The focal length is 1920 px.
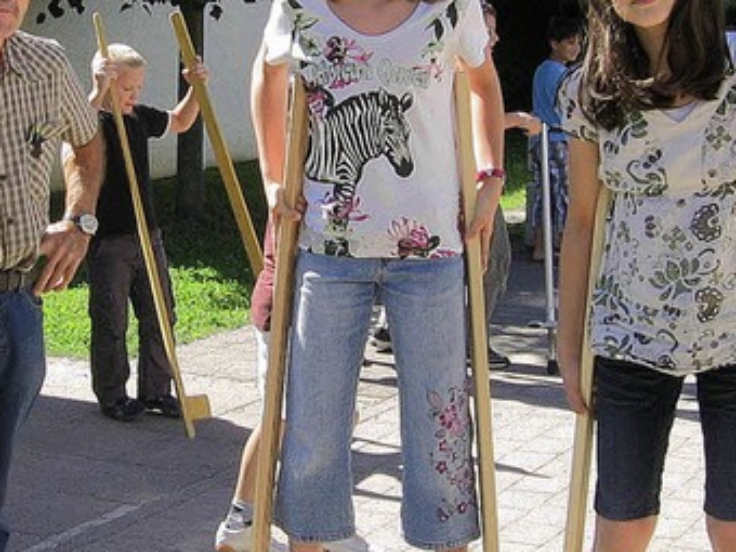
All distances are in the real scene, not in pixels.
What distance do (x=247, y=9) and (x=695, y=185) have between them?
17.1 metres

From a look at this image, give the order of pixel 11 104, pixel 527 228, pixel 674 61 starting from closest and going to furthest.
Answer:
pixel 674 61 → pixel 11 104 → pixel 527 228

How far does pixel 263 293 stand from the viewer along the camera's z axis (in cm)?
613

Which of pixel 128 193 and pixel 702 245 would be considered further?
pixel 128 193

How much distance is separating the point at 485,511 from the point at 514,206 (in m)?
13.5

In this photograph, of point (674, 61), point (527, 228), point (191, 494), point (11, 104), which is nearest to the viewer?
point (674, 61)

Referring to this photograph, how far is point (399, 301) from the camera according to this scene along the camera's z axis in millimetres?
4765

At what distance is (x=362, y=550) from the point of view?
22.9 ft

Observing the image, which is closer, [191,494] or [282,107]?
[282,107]

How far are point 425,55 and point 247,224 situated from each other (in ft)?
9.41

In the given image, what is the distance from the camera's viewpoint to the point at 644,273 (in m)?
4.37

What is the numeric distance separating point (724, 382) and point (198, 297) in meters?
8.86

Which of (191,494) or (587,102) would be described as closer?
(587,102)

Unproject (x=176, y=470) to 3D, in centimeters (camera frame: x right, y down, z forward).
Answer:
(-85, 87, 856)

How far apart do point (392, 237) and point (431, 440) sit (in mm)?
523

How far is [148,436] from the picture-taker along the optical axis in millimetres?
9228

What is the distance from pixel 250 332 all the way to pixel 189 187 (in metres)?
4.39

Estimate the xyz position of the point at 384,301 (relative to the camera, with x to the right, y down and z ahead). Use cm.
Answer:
(4, 7, 483)

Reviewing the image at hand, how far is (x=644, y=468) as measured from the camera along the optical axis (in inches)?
175

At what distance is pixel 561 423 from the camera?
9481 millimetres

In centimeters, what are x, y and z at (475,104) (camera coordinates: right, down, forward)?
(28, -44, 499)

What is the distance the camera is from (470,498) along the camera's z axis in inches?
191

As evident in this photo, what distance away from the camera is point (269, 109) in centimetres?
505
